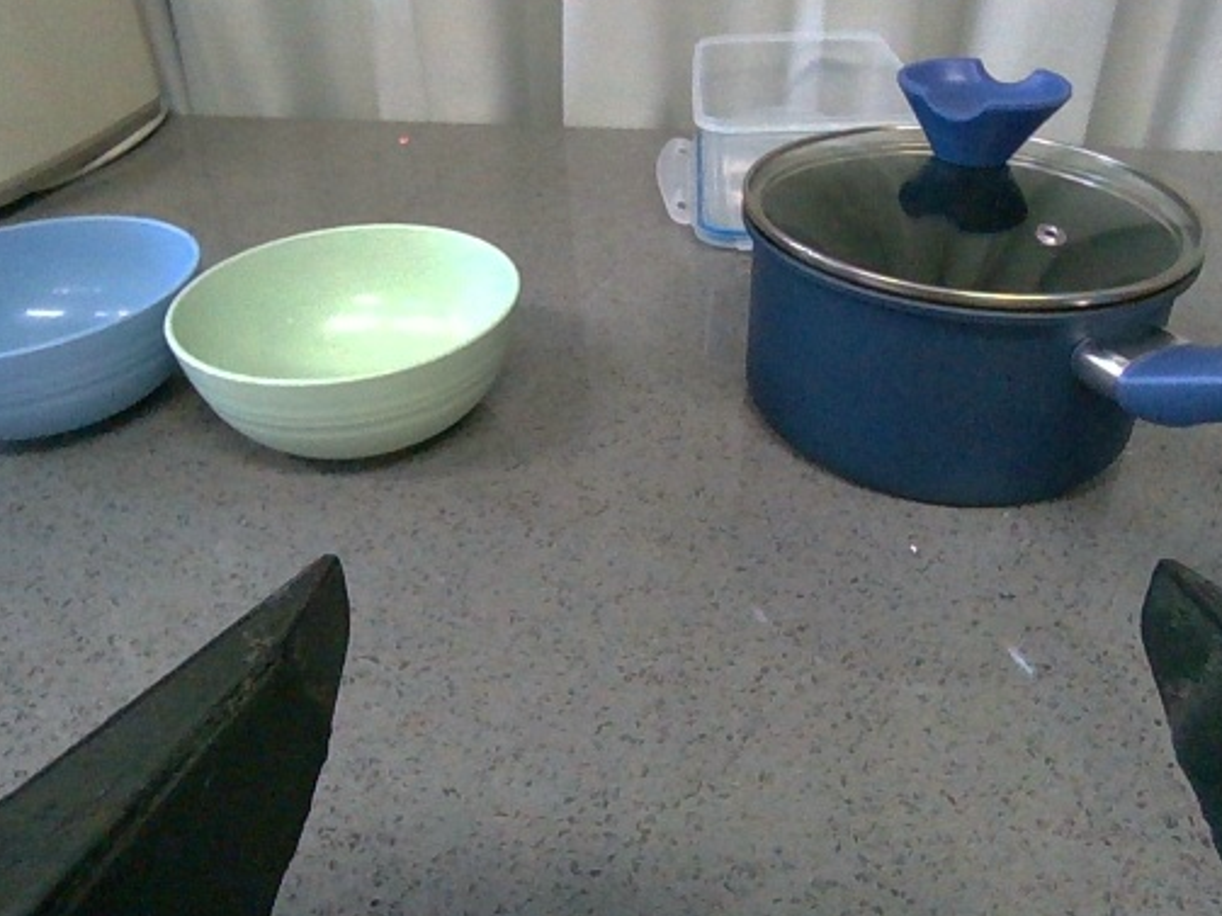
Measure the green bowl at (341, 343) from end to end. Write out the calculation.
Real size ≈ 12.4 cm
Edges: (168, 341), (506, 341)
Size in the image = 506 - 168 = 338 px
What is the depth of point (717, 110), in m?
0.72
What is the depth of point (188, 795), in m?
0.07
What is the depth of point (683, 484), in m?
0.36
